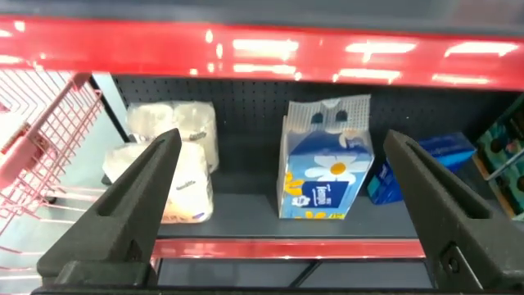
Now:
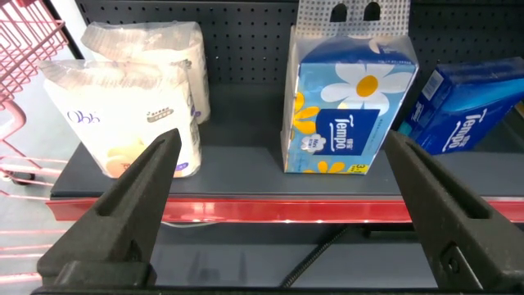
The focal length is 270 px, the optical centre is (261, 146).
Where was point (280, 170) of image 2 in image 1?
[276, 215]
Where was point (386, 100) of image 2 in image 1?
[353, 176]
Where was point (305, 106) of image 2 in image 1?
[294, 179]
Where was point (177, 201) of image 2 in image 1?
[195, 242]
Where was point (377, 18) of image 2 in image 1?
[345, 120]
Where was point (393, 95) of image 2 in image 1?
[358, 173]
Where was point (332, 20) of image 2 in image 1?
[312, 122]
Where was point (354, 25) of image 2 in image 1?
[329, 125]
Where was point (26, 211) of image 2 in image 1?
[54, 231]
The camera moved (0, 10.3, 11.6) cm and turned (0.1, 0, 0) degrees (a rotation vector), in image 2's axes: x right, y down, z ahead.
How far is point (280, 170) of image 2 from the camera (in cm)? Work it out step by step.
Match in image 1: (276, 215)
Lens distortion: small
Without the rotation = (276, 215) rotated by (-0.1, 0, 0) degrees = (276, 216)
Shift in y = 216 - 170 = 46 px
Pixels from centre = 216 - 146 = 70 px
Depth = (focal length × move down - pixels from centre × move ahead) / shift = (270 × 10.3 - 70 × 11.6) / 46 = (2781 - 812) / 46 = 1969 / 46 = 42.8 cm
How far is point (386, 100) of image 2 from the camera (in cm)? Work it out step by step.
Match in image 1: (353, 176)
Lens distortion: small
Without the rotation = (353, 176) rotated by (-0.1, 0, 0) degrees = (353, 176)
Shift in y = 176 - 100 = 76 px
Pixels from centre = 176 - 146 = 30 px
Depth = (focal length × move down - pixels from centre × move ahead) / shift = (270 × 10.3 - 30 × 11.6) / 76 = (2781 - 348) / 76 = 2433 / 76 = 32.0 cm
